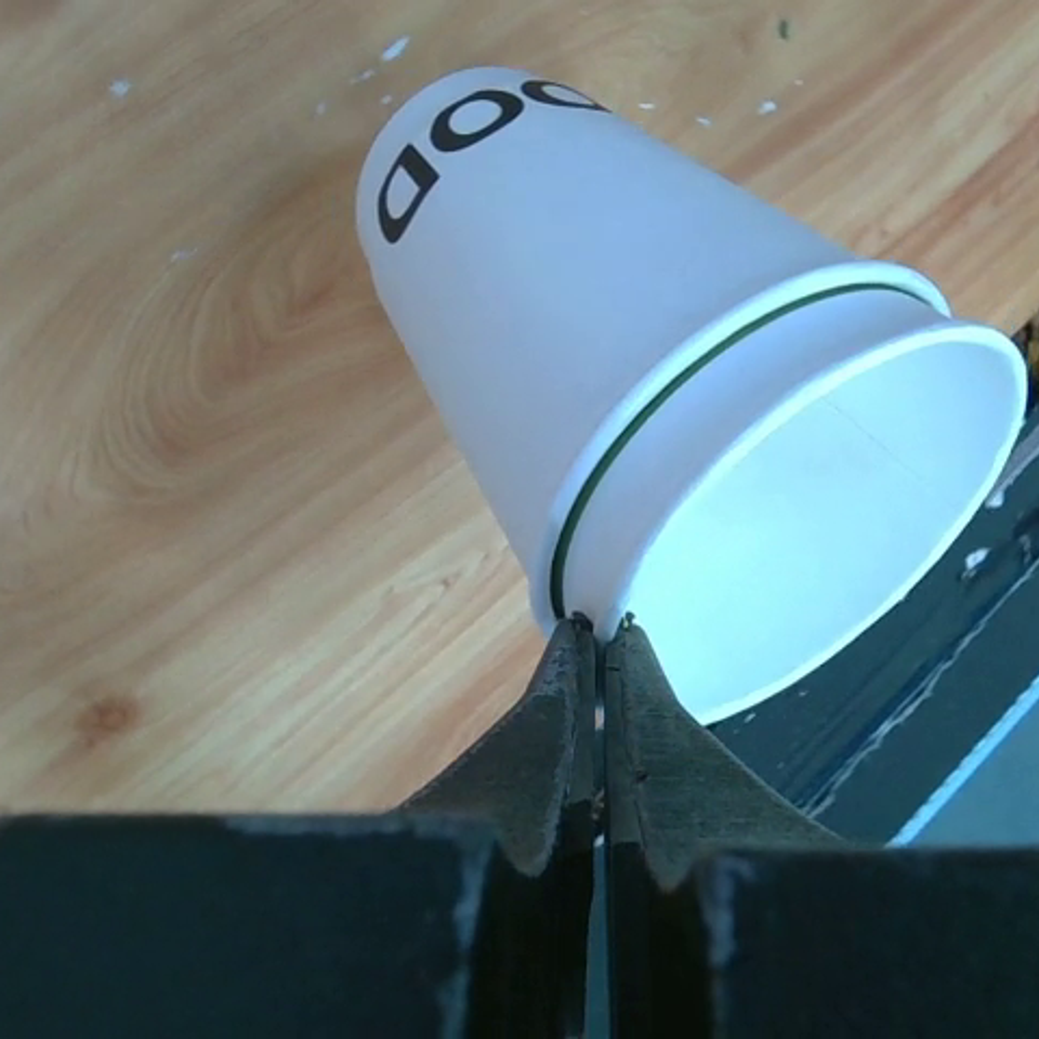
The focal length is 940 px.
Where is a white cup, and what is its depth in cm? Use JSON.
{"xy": [732, 416], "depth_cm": 12.5}
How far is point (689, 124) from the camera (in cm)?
29.8
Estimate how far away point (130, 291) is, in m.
0.235
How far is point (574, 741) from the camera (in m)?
0.095
